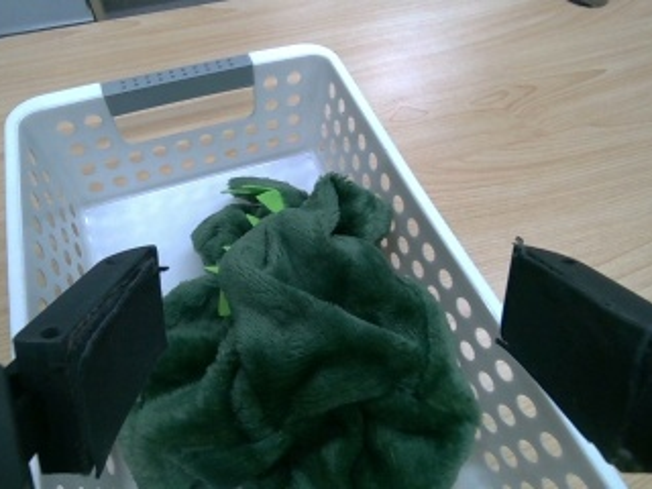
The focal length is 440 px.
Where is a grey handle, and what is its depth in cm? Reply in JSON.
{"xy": [176, 84], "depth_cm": 23.0}
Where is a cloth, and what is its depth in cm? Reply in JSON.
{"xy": [314, 345], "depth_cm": 15.0}
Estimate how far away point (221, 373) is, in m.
0.152
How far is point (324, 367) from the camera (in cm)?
15.1
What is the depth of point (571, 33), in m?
0.390
